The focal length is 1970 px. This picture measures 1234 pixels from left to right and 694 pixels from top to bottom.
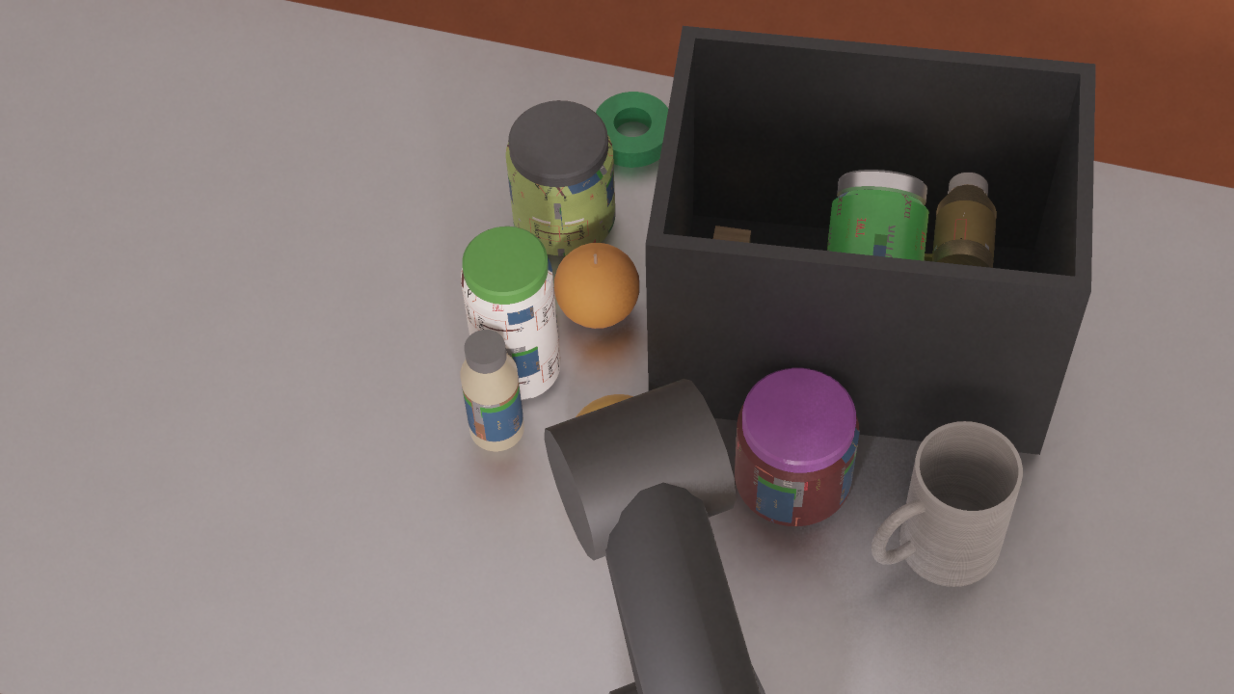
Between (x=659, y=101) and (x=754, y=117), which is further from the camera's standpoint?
(x=659, y=101)

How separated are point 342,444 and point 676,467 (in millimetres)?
473

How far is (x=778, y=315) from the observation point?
54.69 inches

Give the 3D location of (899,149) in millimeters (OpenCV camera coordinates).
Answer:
(218, -152, 1513)

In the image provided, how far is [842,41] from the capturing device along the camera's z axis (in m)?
1.435

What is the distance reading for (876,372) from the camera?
1.432m

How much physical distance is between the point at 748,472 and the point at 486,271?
0.240 m

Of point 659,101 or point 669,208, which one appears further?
point 659,101

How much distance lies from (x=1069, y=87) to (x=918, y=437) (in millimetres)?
285

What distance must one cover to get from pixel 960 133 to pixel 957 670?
40.1 cm

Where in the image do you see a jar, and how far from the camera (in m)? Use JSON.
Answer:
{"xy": [561, 175], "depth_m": 1.519}

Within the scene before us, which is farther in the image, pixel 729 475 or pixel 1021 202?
pixel 1021 202

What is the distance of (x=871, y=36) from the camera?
6.660 feet

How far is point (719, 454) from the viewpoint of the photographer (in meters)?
1.116

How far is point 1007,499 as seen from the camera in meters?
1.349

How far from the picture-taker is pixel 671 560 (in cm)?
108.9

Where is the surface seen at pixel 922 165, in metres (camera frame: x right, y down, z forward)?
(0.236, -0.141, 1.525)

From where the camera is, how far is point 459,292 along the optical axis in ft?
5.217
